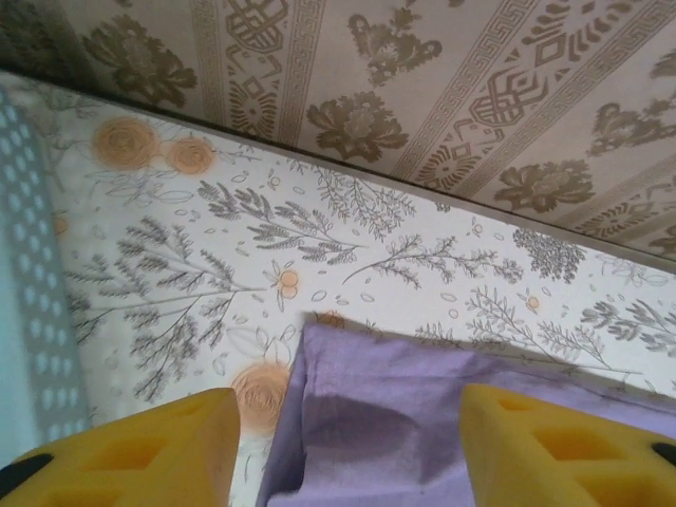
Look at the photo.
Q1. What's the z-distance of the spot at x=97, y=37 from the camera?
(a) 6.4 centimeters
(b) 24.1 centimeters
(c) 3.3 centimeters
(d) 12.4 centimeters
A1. b

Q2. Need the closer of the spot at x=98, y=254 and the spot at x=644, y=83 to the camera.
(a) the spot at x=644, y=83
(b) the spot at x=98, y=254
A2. a

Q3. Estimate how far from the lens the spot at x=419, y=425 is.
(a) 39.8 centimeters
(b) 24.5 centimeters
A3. b

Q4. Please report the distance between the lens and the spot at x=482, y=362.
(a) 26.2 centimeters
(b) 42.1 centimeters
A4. a

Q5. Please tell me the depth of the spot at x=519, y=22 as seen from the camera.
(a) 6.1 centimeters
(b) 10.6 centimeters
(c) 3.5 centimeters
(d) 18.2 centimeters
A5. d

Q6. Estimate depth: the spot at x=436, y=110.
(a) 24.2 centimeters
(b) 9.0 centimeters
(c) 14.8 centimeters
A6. a

